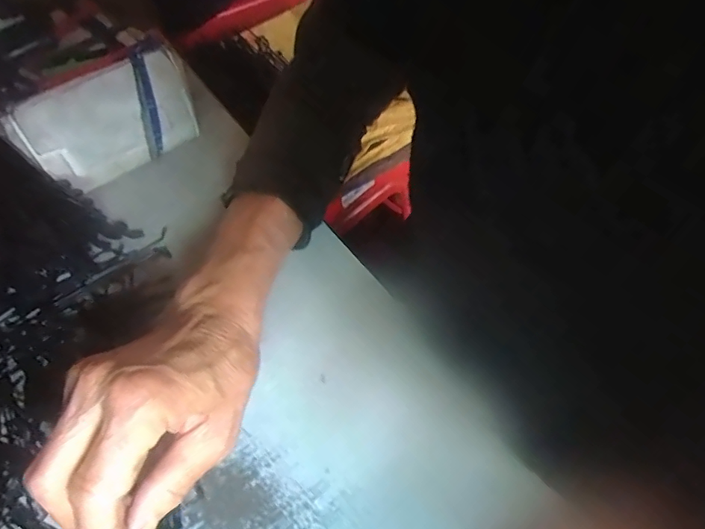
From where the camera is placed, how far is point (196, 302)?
274 mm

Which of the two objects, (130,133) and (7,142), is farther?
(130,133)

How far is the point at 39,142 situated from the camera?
338mm

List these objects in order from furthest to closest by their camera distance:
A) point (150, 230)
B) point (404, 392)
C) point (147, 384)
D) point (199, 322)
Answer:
point (150, 230), point (404, 392), point (199, 322), point (147, 384)

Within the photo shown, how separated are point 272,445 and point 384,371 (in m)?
0.076

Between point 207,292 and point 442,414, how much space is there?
146 mm

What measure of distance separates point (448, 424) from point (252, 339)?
117 mm

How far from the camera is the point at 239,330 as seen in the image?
0.261 metres

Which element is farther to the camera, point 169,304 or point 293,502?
point 169,304

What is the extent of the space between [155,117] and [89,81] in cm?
5.4

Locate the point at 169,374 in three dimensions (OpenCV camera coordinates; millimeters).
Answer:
(-79, 48, 223)

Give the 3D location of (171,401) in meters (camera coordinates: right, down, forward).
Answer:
(-0.077, 0.058, 0.219)

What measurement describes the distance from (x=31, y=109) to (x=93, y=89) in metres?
0.041

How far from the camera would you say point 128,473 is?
20.7 centimetres

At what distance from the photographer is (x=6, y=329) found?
0.319 metres

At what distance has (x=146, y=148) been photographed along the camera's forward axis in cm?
39.6

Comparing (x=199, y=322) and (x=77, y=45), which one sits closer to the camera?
(x=199, y=322)

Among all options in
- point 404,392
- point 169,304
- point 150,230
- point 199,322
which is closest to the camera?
point 199,322

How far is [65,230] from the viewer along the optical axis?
0.329m

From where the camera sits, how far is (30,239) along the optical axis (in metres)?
0.316

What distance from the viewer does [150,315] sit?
332mm

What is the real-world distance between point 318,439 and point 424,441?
58 millimetres

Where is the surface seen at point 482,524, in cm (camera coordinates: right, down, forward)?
(6.4, 12.9, 26.0)
